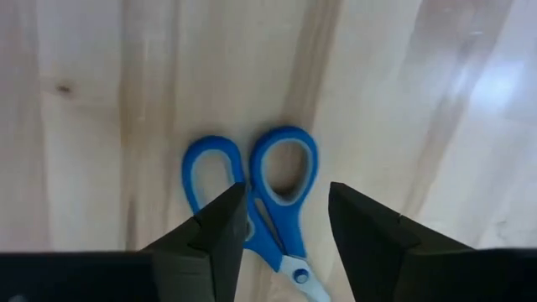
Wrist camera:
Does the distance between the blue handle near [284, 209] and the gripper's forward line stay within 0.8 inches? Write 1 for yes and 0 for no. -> 0
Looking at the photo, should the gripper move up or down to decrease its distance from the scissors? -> down
